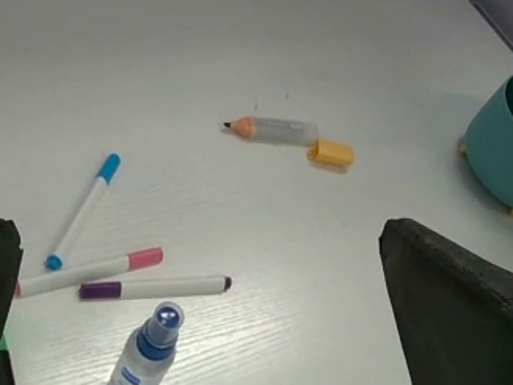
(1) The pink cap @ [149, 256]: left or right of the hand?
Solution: left
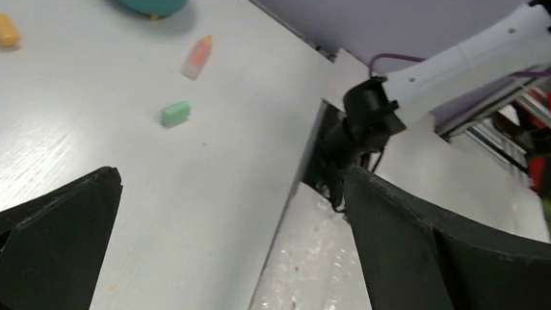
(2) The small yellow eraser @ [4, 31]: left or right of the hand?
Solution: left
